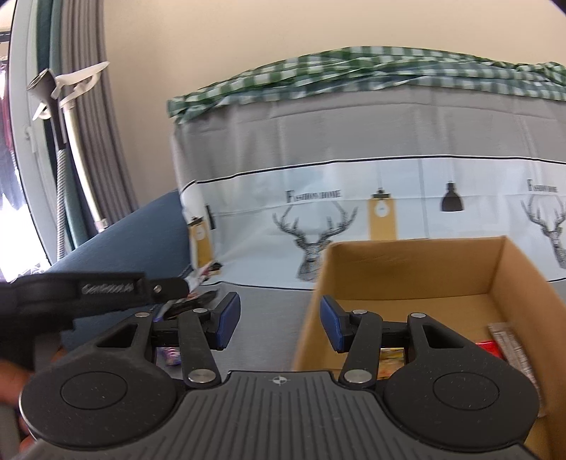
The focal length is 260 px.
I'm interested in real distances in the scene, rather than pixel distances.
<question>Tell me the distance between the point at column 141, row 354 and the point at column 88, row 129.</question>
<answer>Around 102.0 cm, point to point.</answer>
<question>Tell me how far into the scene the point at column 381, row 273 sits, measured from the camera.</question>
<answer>It's 36.4 cm away.</answer>
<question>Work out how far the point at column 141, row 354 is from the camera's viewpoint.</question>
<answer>Somewhere near 6.2 cm.</answer>
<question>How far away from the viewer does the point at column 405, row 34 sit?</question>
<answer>54.1 cm or so.</answer>
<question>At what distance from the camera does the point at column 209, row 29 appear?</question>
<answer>The depth is 65.0 cm.</answer>
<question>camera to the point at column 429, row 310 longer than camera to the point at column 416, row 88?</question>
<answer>No.</answer>
